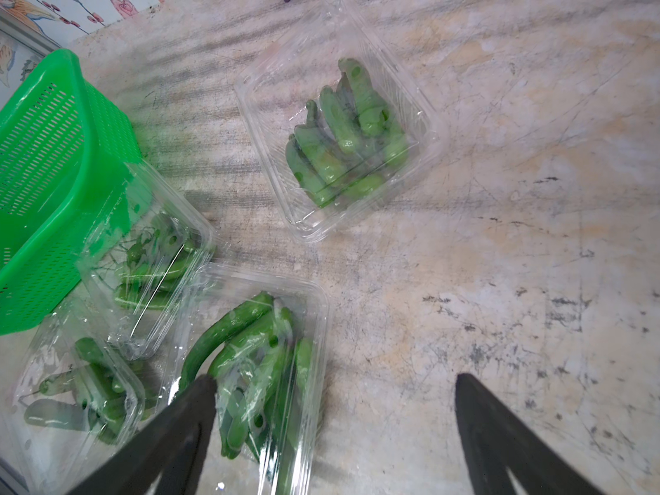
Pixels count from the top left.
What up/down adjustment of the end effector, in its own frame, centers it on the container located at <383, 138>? 54 mm up
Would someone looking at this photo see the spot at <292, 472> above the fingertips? no
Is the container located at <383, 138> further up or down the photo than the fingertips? up
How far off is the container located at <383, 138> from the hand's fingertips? 188 mm
